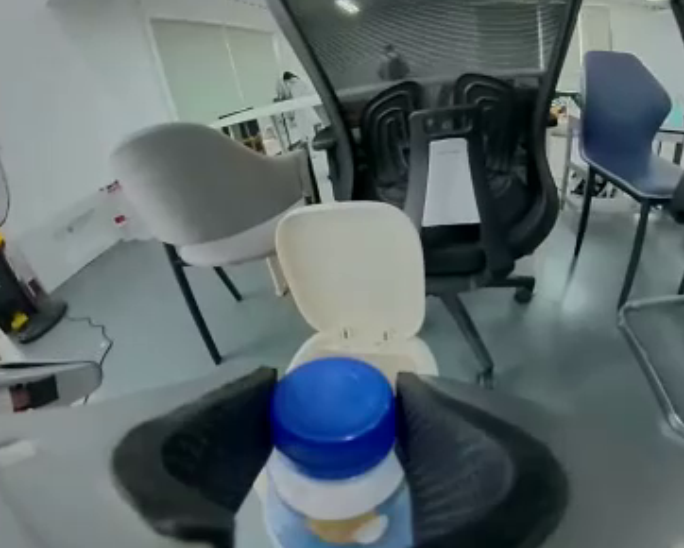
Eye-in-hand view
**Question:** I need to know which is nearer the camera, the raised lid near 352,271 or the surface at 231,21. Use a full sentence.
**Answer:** In the comparison between the raised lid near 352,271 and the surface at 231,21, the closer to the camera is the raised lid near 352,271.

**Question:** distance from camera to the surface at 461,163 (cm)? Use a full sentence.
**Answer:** The camera is separated from the surface at 461,163 by 44.0 cm.

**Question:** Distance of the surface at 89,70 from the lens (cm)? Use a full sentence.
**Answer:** Along the camera's viewing axis, the surface at 89,70 is 174.0 cm out.

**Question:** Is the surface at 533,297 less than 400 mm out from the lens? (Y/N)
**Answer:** N.

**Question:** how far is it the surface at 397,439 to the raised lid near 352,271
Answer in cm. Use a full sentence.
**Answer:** In the real scene, the surface at 397,439 and the raised lid near 352,271 are separated by 28.4 cm, point to point.

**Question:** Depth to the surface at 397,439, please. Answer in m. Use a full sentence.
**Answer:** The range from the camera to the surface at 397,439 is 0.109 m.

